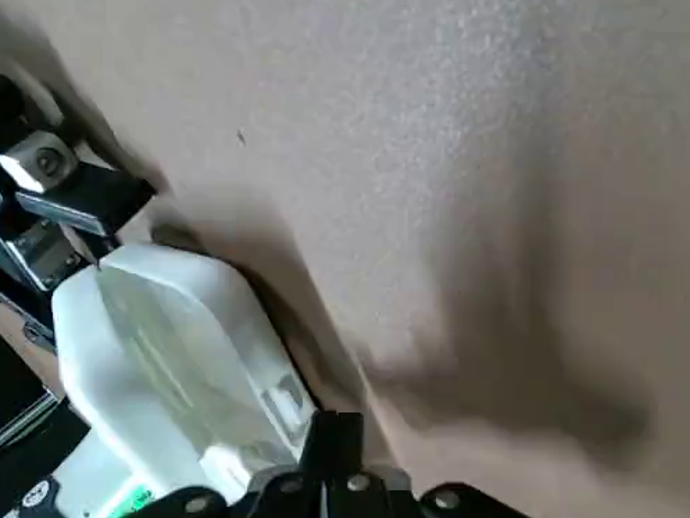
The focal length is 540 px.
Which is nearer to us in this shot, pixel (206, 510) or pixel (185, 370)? Going with pixel (206, 510).
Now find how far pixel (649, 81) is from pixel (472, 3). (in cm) That's roughly 2.4 centimetres.
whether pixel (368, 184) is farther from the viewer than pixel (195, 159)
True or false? false
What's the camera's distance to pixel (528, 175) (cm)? It's roughly 7.8 centimetres from the lens.
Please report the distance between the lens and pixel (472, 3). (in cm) It's roughly 6.8 centimetres from the lens.
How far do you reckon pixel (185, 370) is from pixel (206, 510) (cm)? That's roughly 7.7 centimetres.
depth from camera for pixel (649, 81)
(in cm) Roughly 6.0 centimetres from the viewpoint.
